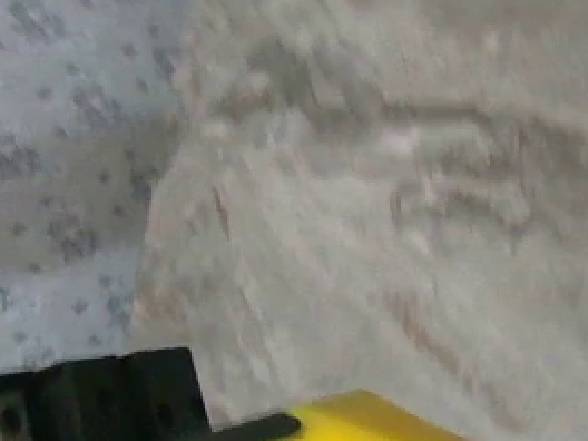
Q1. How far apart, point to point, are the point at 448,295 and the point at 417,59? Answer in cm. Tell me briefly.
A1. Just about 14.5 centimeters.

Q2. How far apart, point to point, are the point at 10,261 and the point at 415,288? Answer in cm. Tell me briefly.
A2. Just about 40.9 centimeters.

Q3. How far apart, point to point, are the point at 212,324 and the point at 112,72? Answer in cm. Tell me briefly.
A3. Just about 28.1 centimeters.

